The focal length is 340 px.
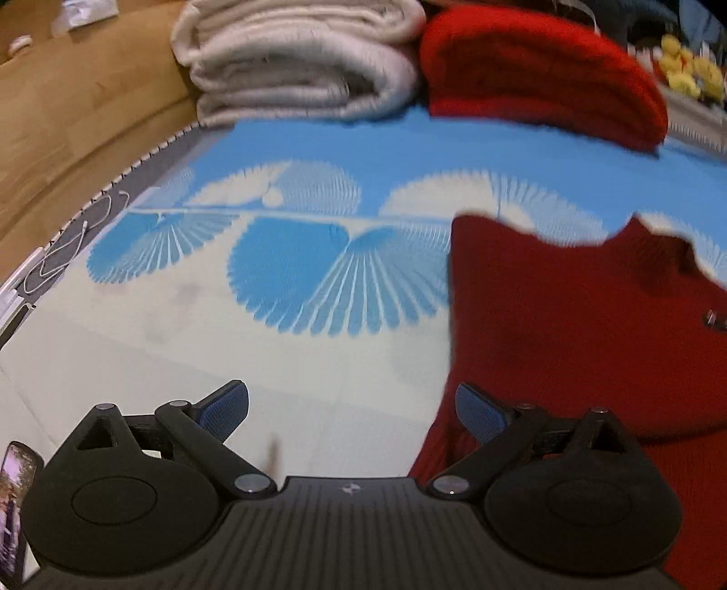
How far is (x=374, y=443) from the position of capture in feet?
0.66

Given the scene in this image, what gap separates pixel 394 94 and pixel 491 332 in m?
0.54

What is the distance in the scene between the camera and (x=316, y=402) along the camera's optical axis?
22.5 centimetres

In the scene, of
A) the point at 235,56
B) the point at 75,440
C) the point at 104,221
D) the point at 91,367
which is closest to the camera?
the point at 75,440

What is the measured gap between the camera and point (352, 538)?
0.154 feet

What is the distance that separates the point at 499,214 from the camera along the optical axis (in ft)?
1.15

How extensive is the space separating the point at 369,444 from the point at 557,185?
42.2 centimetres

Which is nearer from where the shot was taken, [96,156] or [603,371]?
[603,371]

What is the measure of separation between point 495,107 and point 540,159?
0.19 meters

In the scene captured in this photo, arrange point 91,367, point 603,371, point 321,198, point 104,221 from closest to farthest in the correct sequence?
point 603,371
point 91,367
point 321,198
point 104,221

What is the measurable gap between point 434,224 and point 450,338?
0.15 meters

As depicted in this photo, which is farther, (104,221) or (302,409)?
(104,221)

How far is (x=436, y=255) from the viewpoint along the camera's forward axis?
12.32 inches

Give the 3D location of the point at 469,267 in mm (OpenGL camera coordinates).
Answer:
(89, 30, -253)

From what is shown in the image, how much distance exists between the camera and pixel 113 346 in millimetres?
280

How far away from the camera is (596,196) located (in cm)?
37.3

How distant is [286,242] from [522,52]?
1.821 feet

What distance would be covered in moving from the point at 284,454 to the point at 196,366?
0.361 ft

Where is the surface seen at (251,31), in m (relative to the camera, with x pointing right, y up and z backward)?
(-0.223, 0.598, -0.536)

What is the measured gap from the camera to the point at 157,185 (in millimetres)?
535

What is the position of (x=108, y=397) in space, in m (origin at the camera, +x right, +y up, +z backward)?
(-0.219, -0.081, -0.238)

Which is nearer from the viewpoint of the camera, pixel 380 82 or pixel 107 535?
pixel 107 535

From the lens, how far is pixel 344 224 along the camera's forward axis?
365 mm
